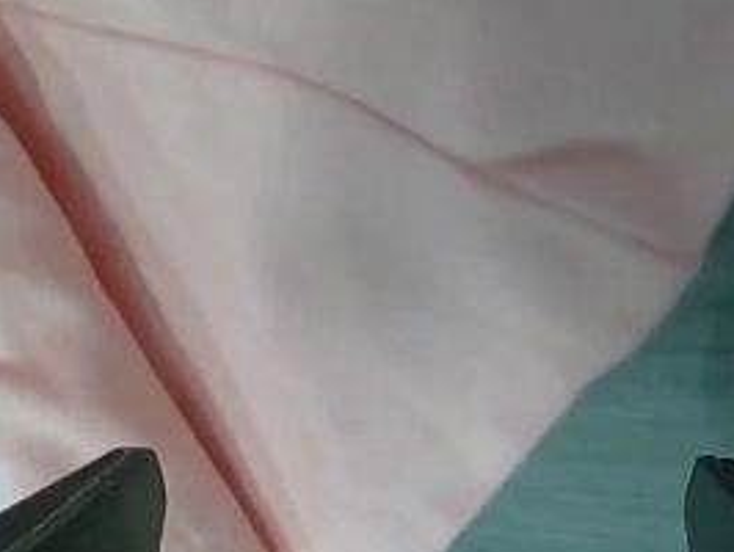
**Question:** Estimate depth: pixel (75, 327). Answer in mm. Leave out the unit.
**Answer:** 182

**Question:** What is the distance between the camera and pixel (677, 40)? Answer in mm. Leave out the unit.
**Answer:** 130

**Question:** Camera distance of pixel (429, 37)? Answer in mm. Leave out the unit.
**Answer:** 145

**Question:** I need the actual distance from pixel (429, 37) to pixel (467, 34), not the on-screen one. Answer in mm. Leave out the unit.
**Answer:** 6

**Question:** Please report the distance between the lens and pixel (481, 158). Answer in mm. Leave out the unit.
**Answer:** 150

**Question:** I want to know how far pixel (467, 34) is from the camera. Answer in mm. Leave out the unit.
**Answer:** 142

